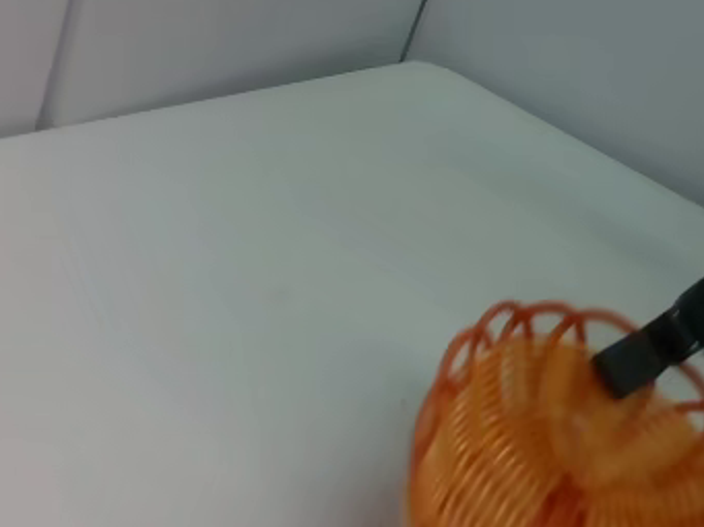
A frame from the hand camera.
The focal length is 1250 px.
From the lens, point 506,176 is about 29.8 in away.
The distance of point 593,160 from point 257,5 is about 10.2 in.
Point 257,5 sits 28.6 in from the camera.
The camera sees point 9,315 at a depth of 18.0 in.
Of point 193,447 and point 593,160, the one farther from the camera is point 593,160.
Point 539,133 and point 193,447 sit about 19.2 in from each other.
